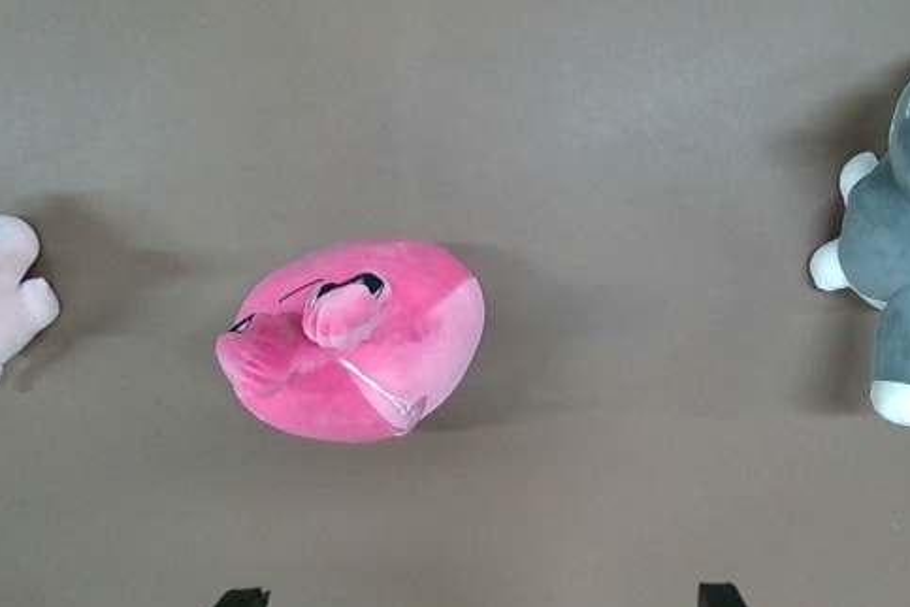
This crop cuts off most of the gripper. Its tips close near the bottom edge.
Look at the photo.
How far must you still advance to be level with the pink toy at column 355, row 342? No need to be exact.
roughly 0.28 m
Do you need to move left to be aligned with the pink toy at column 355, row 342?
yes
